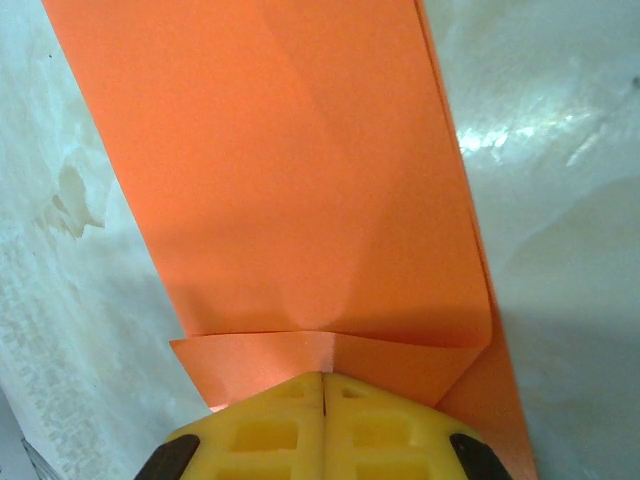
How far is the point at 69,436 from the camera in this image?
1.101 feet

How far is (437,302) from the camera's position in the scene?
0.066m

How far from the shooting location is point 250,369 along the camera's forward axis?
109mm

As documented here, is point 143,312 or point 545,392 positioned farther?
point 143,312

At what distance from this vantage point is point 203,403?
0.465ft

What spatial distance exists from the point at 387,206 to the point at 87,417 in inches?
11.53

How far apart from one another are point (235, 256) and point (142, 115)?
44 mm

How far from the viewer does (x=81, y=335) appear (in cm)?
21.1

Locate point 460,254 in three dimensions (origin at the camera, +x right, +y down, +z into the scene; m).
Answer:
(0.022, 0.002, 0.061)

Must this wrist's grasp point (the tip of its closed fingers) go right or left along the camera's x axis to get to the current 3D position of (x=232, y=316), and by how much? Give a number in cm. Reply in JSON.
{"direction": "left", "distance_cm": 2.4}

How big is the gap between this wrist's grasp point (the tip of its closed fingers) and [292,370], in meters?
0.009

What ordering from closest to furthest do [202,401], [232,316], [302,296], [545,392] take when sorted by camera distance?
[545,392] < [302,296] < [232,316] < [202,401]

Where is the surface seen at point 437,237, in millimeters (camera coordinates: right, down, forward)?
(19, -1, 62)

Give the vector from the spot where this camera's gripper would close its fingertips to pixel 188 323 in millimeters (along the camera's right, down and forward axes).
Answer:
(-42, -10, 31)

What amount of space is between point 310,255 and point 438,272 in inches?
1.03

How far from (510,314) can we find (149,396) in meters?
0.166

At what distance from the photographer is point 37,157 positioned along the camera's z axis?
0.165 meters

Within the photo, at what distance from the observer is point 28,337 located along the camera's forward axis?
0.306 meters

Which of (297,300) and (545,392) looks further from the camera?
(297,300)

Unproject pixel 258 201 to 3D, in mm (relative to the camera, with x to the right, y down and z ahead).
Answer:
(-13, -9, 84)

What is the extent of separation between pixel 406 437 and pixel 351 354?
0.063ft

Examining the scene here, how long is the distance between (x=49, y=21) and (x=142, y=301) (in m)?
0.095

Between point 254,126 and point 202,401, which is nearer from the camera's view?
point 254,126

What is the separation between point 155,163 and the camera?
0.343 ft

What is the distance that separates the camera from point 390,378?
0.255 ft

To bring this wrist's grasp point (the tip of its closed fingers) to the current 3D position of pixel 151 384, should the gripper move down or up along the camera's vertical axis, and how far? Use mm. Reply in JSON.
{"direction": "down", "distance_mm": 25}

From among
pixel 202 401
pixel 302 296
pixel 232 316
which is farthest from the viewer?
pixel 202 401
